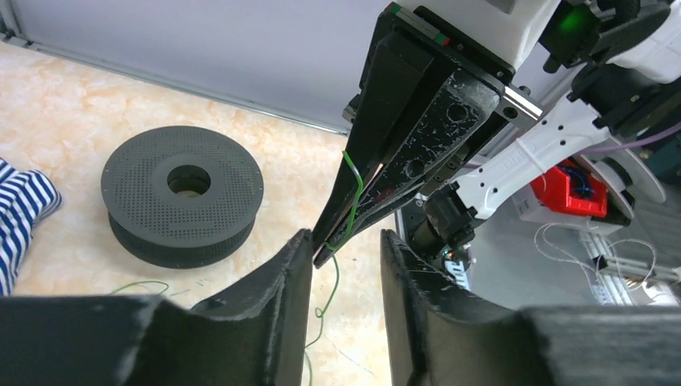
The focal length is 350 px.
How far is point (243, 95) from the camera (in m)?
0.748
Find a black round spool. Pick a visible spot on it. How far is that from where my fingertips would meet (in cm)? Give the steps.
Where the fingertips would meet: pixel (346, 238), depth ≈ 14.9 cm
Black round spool: pixel (181, 174), depth ≈ 48.4 cm
Forward = object depth - fingertip depth = 48.4 - 14.9 = 33.5 cm
Right of the fingertips ≈ -23.1 cm
Down from the fingertips ≈ -4.5 cm
Straight-line distance = sqrt(forward^2 + right^2 + down^2) = sqrt(33.5^2 + (-23.1)^2 + (-4.5)^2) = 40.9 cm
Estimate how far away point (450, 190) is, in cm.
52.1
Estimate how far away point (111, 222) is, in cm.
45.6
